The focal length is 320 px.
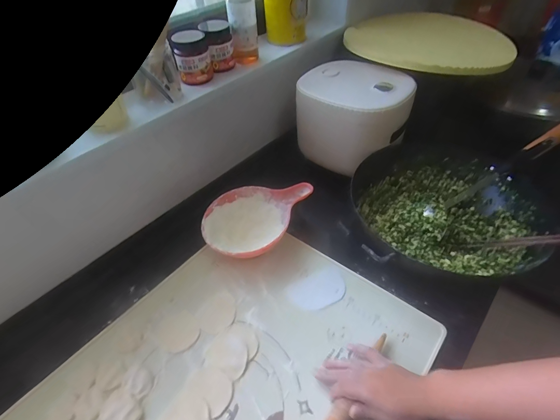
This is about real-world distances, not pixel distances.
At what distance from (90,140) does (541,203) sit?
3.894ft

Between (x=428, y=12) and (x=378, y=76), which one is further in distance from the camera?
(x=428, y=12)

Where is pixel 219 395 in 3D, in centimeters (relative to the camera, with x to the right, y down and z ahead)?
(-8.6, 26.6, 45.1)

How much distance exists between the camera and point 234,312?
0.541m

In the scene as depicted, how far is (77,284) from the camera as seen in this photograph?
24.94 inches

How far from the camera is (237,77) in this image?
2.387 feet

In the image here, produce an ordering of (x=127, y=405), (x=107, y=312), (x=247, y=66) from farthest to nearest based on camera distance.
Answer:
(x=247, y=66), (x=107, y=312), (x=127, y=405)

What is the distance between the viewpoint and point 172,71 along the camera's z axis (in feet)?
1.967

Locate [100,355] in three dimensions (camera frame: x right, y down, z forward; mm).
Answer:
(-286, 233, 504)

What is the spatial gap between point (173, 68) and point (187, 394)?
0.556 meters

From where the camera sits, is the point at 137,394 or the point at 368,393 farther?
the point at 137,394

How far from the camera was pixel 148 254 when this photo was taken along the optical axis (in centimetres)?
71.7

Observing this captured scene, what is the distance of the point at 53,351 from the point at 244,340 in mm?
382

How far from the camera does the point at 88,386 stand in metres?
0.472

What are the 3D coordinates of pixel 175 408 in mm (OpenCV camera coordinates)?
(-146, 277, 439)

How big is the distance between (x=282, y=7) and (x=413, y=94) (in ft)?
1.185

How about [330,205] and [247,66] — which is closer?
[247,66]

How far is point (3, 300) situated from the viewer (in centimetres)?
54.8

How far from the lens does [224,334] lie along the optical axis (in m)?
0.514

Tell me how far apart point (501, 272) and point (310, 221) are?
0.486 metres

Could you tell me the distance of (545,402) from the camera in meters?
0.315

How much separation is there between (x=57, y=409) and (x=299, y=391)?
1.149 ft

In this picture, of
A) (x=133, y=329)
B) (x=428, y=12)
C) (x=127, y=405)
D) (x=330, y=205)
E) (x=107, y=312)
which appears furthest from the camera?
(x=428, y=12)
